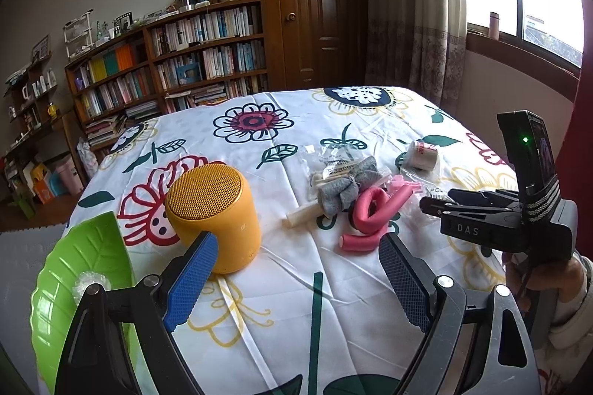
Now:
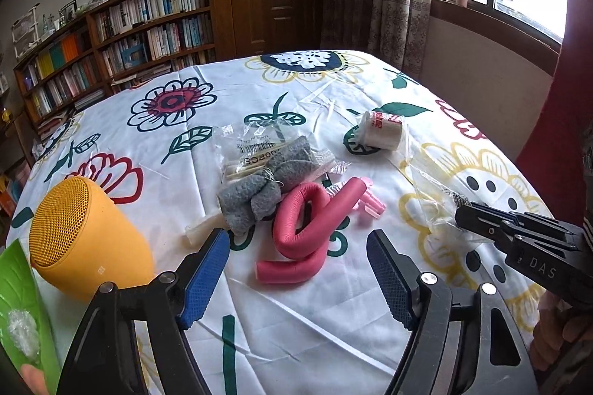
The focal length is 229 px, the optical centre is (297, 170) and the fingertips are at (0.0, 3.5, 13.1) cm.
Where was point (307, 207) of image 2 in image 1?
[373, 203]
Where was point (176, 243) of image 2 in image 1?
[277, 225]
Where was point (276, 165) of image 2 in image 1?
[356, 173]
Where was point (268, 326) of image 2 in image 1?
[347, 279]
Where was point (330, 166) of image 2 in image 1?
[388, 179]
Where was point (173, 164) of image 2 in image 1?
[268, 170]
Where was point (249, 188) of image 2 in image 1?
[340, 186]
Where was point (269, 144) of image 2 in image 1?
[344, 161]
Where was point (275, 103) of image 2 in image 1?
[342, 131]
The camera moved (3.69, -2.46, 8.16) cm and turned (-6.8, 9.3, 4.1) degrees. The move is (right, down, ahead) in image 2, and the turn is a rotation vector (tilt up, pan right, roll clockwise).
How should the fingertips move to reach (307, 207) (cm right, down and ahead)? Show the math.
Same point in image 1: (373, 203)
Lens distortion: small
Without the rotation = (373, 203) rotated by (6.8, -9.3, -4.1) degrees = (334, 171)
Disparity in y = 171 - 207 = -36 px
Pixels from centre = 171 - 170 = 1 px
Depth = (focal length · move down - pixels from centre · move ahead) / disparity = (229 · (-2.46) - 1 · 8.16) / (-36) = (-563.34 - 8.16) / (-36) = -571.5 / (-36) = 15.9 cm
Right of the camera = (x - centre x) · depth / focal length = (307 - 297) · 15.9 / 229 = 0.7 cm
Down from the camera = (y - centre y) · depth / focal length = (207 - 170) · 15.9 / 229 = 2.6 cm
Offset = (right, down, depth) - fingertips = (0.7, 2.6, 15.9) - (0.0, 3.5, 13.1) = (0.7, -0.9, 2.8) cm
Between the fingers? no
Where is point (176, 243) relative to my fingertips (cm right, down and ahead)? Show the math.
Same point in image 1: (277, 225)
Lens distortion: too large to triangulate
Depth ≈ 15.2 cm
Right of the camera ≈ -9.3 cm
Down from the camera ≈ 5.6 cm
Offset = (right, down, depth) - fingertips = (-9.3, 5.6, 15.2) - (0.0, 3.5, 13.1) = (-9.3, 2.1, 2.1) cm
Between the fingers? no
